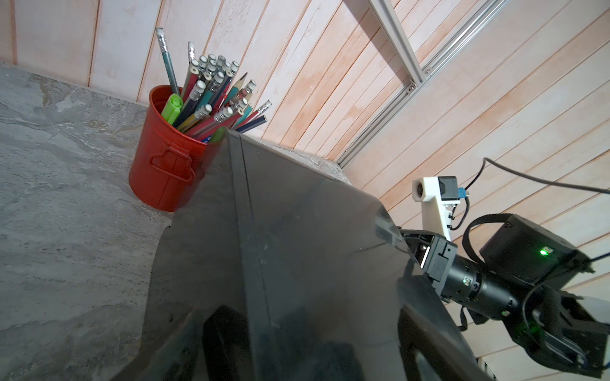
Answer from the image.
From the camera, how far is the spot at pixel (250, 24) in mm? Just the number. 387
If I'm looking through this camera, how far away is the dark back wall at (296, 248) in mm? Just the number. 112
What's nearer the camera in this picture, the spot at pixel (134, 325) or the spot at pixel (277, 132)? spot at pixel (134, 325)
Depth reading at the spot at pixel (398, 203) in mm? Just the number. 759
How far away does the spot at pixel (403, 101) sit from the point where this was shot in mm? Just the number. 730
So how far is the dark back wall at (296, 248) from the spot at pixel (548, 44) in mm? Just the number. 851
